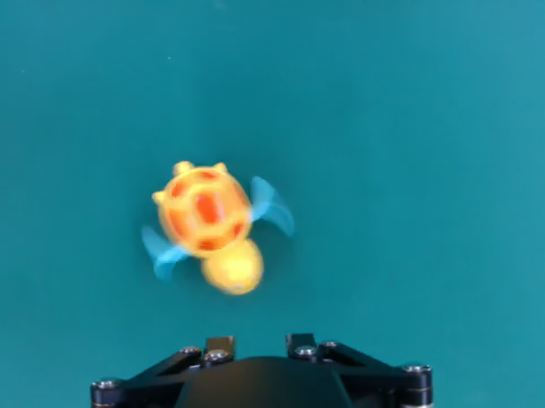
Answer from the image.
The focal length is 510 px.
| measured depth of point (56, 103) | 45.7 centimetres |
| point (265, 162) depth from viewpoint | 45.0 centimetres |
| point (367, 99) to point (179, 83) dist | 16.5 centimetres |
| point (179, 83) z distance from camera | 45.4 centimetres |
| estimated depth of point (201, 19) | 45.4 centimetres |
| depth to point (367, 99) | 44.8 centimetres |
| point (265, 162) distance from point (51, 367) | 26.3 centimetres |
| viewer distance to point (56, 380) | 45.4 centimetres |
